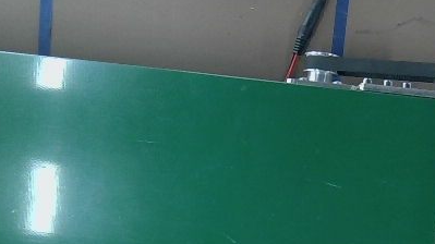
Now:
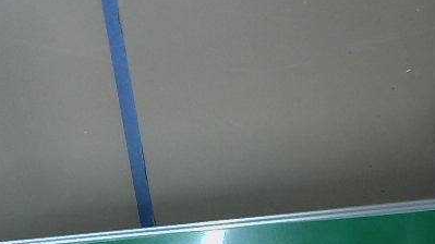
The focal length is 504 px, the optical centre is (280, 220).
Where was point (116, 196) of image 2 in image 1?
[21, 44]
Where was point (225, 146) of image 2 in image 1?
[117, 27]
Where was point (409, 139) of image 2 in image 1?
[245, 53]
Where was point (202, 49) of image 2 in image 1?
out of view
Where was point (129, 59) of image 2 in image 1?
out of view
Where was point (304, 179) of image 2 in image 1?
[170, 64]
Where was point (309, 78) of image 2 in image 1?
out of view
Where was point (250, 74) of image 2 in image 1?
out of view
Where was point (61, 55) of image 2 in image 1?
out of view
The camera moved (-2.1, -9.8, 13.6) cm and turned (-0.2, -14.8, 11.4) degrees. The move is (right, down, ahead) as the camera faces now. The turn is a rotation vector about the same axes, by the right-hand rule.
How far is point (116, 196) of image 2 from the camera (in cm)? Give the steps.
In image 1: (21, 44)
Lens distortion: small
Corrected for the turn = (21, 44) rotated by (0.2, 14.8, -11.4) degrees = (142, 96)
Disparity in y = 96 − 196 = -100 px
Pixels from centre = 96 − 220 = -124 px
Depth = (focal length × move down − pixels from centre × move ahead) / disparity = (504 × (-9.8) − (-124) × 13.6) / (-100) = (-4939.2 − (-1686.4)) / (-100) = -3252.8 / (-100) = 32.5 cm
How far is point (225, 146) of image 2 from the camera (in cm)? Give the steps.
In image 1: (117, 27)
Lens distortion: small
Corrected for the turn = (117, 27) rotated by (0.2, 14.8, -11.4) degrees = (219, 57)
Disparity in y = 57 − 146 = -89 px
Pixels from centre = 57 − 220 = -163 px
Depth = (focal length × move down − pixels from centre × move ahead) / disparity = (504 × (-9.8) − (-163) × 13.6) / (-89) = (-4939.2 − (-2216.8)) / (-89) = -2722.4 / (-89) = 30.6 cm
